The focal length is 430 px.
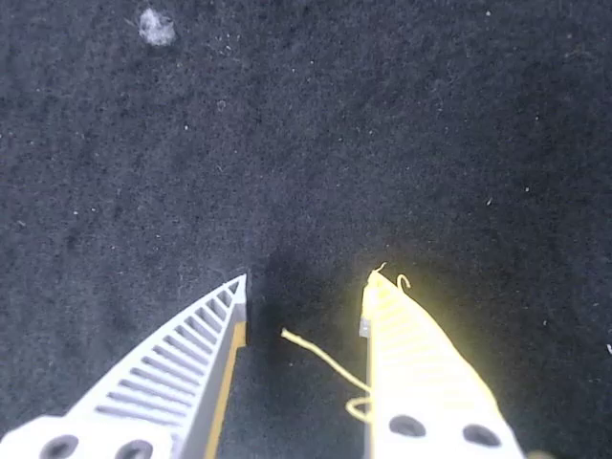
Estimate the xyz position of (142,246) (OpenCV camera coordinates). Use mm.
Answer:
(-50, 7, 143)

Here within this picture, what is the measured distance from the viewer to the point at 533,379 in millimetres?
139

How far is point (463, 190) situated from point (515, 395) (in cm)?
6.7

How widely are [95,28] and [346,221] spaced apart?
0.106 m

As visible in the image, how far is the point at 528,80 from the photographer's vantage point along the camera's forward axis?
14.4cm

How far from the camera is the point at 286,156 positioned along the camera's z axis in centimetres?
14.3

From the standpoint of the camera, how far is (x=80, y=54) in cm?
14.6

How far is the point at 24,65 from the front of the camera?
146 millimetres

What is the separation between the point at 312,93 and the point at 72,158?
0.082 m

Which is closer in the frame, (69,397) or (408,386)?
(408,386)

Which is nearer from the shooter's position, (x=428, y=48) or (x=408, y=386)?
(x=408, y=386)

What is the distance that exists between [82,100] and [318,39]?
0.265 feet

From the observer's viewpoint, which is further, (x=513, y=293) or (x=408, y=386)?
(x=513, y=293)

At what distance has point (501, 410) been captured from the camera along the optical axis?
0.139 metres

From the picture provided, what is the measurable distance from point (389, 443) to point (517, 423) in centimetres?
9.1

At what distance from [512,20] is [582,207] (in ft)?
0.216

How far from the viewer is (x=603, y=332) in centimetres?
14.0

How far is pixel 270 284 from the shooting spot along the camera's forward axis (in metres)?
0.142

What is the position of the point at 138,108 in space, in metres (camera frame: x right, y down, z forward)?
(-0.052, -0.038, 0.145)

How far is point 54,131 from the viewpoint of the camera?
0.145 meters

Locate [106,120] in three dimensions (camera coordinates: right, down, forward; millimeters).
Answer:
(-62, -34, 145)
